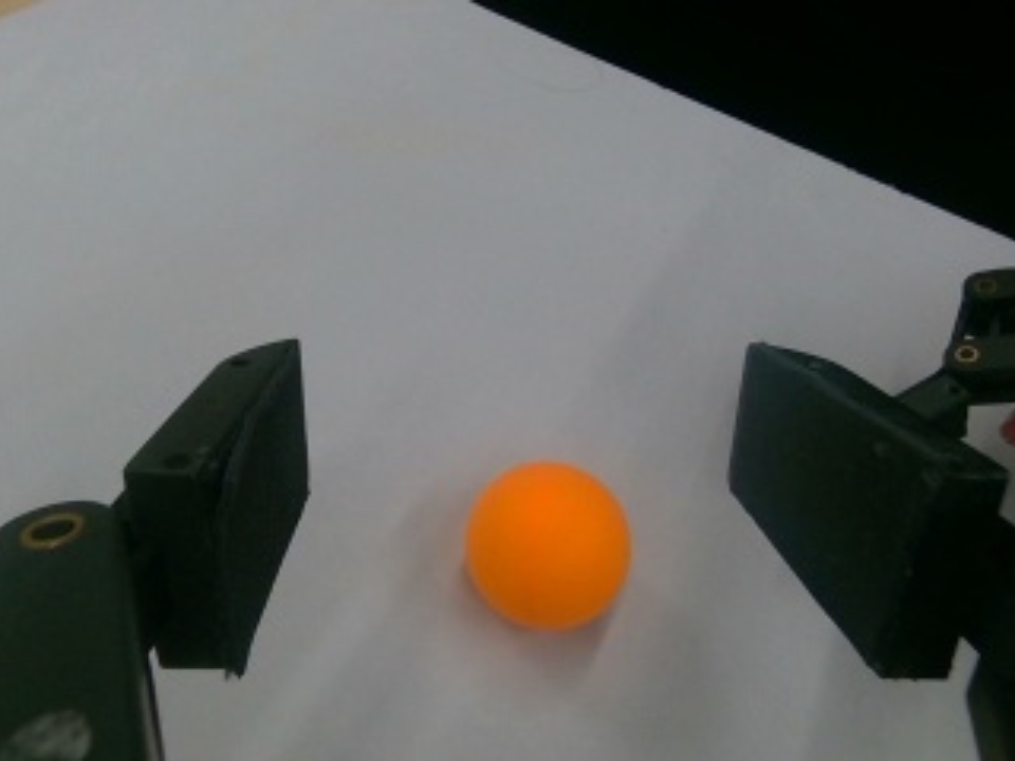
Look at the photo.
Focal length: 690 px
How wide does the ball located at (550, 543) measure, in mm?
About 38 mm
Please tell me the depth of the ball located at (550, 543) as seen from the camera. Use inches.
About 6.0 in
